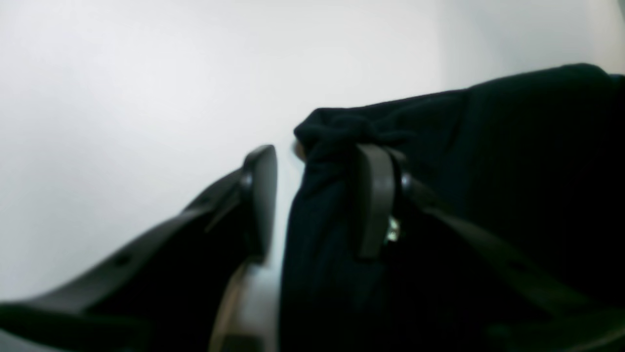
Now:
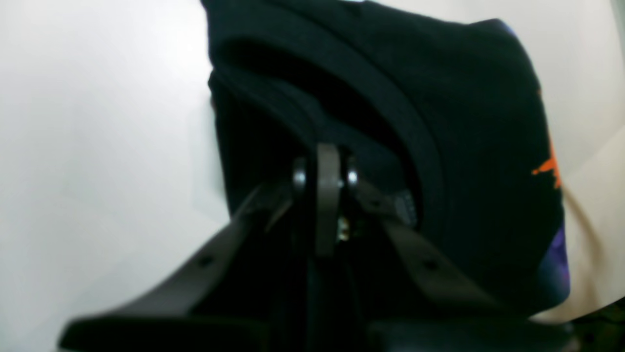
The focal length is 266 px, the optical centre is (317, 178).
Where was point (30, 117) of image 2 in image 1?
out of view
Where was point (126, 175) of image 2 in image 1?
out of view
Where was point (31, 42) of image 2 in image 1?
out of view
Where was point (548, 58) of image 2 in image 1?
[575, 38]
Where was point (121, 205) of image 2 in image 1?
out of view
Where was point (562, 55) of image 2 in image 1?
[591, 28]
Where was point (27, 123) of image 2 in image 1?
out of view
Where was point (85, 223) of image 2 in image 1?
out of view
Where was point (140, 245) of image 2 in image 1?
out of view
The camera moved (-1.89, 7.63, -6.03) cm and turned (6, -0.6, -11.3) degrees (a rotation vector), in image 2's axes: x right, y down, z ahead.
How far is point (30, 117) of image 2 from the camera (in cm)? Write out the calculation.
Same point in image 1: out of view, so can't triangulate
Depth: about 11.8 cm
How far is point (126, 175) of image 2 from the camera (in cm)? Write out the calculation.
Same point in image 1: out of view, so can't triangulate
Depth: about 13.4 cm
